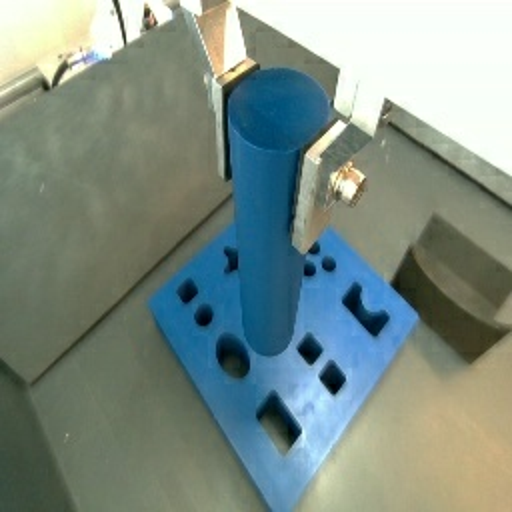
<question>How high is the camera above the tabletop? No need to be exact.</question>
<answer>38 cm.</answer>
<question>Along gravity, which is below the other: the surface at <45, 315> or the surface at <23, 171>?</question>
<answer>The surface at <45, 315>.</answer>
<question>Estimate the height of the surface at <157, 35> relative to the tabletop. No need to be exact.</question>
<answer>16 cm.</answer>
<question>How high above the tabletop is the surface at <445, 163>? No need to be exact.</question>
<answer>0 cm.</answer>
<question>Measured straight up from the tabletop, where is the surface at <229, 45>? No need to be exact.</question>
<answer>31 cm.</answer>
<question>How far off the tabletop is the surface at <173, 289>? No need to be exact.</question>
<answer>5 cm.</answer>
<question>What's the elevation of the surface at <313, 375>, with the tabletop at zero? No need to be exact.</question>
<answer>5 cm.</answer>
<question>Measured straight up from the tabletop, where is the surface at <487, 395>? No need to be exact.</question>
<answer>0 cm.</answer>
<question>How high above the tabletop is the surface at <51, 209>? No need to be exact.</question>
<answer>10 cm.</answer>
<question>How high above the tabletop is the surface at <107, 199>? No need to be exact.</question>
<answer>8 cm.</answer>
